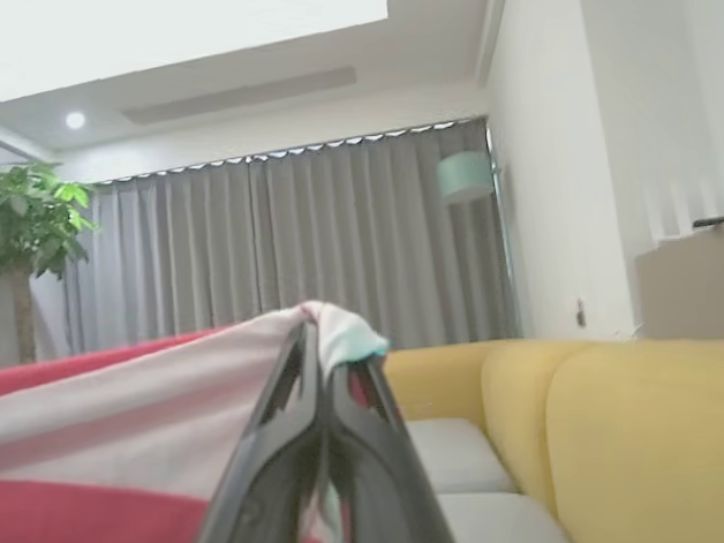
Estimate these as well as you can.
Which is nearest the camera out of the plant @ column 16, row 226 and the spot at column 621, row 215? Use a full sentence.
Checking the plant @ column 16, row 226 against the spot at column 621, row 215, the one with less depth is the spot at column 621, row 215.

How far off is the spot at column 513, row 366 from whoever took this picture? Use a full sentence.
From the lens, the spot at column 513, row 366 is about 1.78 m away.

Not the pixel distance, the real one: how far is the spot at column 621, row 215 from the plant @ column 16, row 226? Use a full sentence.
The real-world distance between the spot at column 621, row 215 and the plant @ column 16, row 226 is approximately 2.87 m.

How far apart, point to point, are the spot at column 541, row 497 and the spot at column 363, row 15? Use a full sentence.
The estimated distance from the spot at column 363, row 15 to the spot at column 541, row 497 is 2.45 m.

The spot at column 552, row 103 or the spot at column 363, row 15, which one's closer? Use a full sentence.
When the spot at column 363, row 15 and the spot at column 552, row 103 are compared by distance to the camera, the closer is the spot at column 552, row 103.

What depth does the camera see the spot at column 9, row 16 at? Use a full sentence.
The range from the camera to the spot at column 9, row 16 is 2.57 m.

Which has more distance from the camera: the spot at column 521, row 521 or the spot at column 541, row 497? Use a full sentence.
Of the spot at column 541, row 497 and the spot at column 521, row 521, the one sitting further away is the spot at column 541, row 497.

